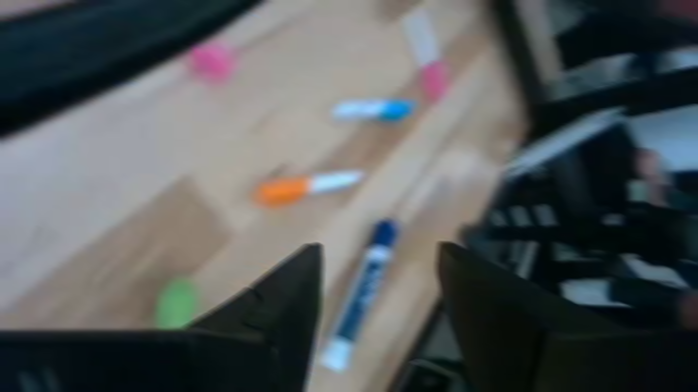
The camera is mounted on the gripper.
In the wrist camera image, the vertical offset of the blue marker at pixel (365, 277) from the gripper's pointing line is nine centimetres down.
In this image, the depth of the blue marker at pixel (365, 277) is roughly twenty-seven centimetres.
